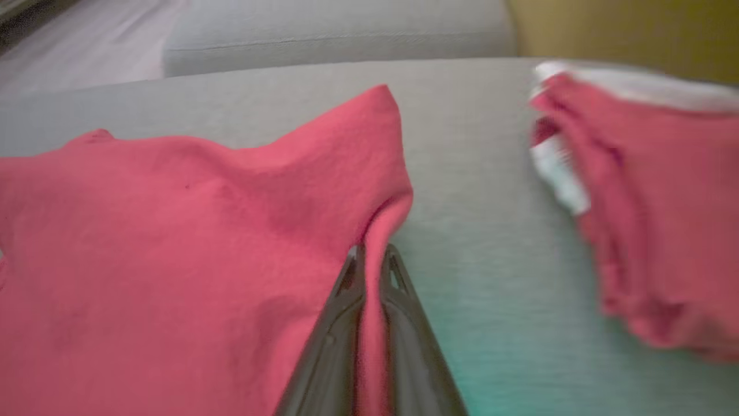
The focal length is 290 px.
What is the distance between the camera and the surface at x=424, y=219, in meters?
Approximately 0.146 meters

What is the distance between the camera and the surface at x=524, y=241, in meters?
Approximately 0.137 meters

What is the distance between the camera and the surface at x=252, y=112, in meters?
Approximately 0.210 meters

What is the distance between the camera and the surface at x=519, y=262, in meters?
Approximately 0.132 meters

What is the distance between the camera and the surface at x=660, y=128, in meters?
Approximately 0.122 meters

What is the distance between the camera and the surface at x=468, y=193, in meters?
Approximately 0.154 meters

